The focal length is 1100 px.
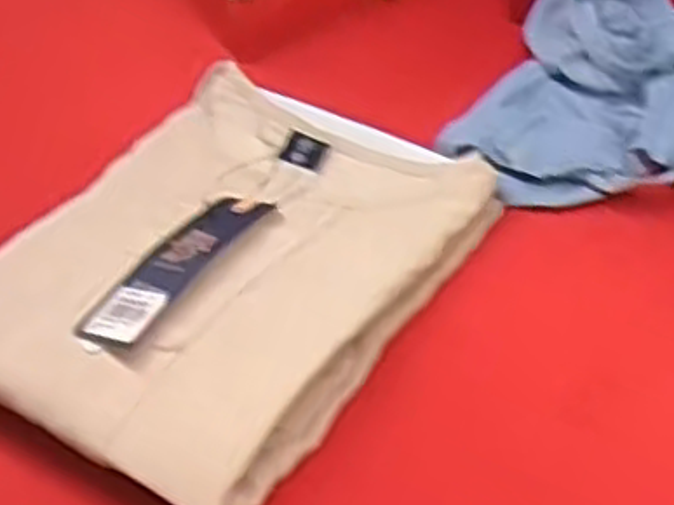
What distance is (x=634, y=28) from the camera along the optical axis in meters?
0.64

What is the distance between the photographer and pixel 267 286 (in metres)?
0.58

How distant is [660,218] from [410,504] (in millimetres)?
216

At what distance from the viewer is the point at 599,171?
2.057 ft

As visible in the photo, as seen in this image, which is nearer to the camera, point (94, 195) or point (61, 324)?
point (61, 324)

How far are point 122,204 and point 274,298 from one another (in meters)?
0.12

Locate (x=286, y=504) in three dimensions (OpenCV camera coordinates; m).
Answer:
(-0.024, 0.123, 0.553)

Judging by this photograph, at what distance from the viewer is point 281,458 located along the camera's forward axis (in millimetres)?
540

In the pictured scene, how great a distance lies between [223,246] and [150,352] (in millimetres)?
71

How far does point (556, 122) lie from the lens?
659 millimetres

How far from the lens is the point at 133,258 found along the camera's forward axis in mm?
607

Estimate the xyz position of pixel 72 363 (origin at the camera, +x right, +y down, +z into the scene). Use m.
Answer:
(-0.129, 0.054, 0.564)

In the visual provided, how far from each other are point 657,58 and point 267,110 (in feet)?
0.80

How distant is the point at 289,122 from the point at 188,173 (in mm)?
70

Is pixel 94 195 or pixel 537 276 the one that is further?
pixel 94 195

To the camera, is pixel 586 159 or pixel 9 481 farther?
pixel 586 159

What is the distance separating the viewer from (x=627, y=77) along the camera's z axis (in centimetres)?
64.0

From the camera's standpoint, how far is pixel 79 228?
24.62 inches

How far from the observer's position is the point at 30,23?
87.8cm

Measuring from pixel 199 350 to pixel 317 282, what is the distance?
71 mm

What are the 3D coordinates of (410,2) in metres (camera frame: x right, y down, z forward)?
(0.053, -0.181, 0.783)
